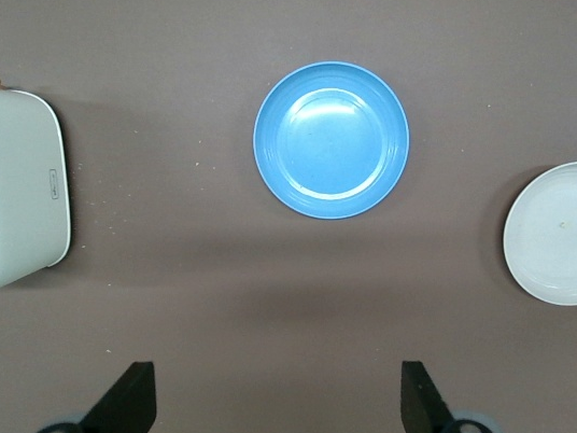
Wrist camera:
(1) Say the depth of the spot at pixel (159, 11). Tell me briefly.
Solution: Somewhere near 0.532 m.
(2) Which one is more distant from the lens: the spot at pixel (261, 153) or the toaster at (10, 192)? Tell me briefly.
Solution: The spot at pixel (261, 153) is the more distant one.
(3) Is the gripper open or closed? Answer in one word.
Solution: Open
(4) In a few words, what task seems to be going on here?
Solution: Making or serving toast
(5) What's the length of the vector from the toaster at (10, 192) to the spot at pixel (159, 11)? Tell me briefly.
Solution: ~0.281 m
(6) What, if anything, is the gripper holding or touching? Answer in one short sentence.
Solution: The gripper isn't holding or touching anything.
